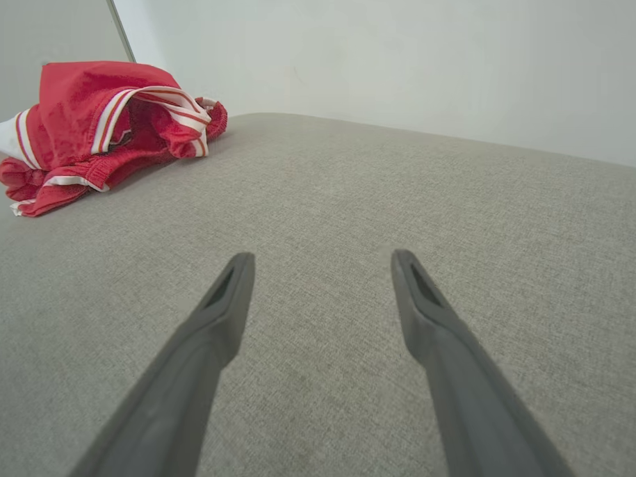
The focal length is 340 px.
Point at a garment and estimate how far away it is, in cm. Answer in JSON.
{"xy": [99, 129], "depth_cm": 31.9}
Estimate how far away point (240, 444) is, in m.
0.136
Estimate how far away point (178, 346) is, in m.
0.074
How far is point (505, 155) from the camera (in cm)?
30.8
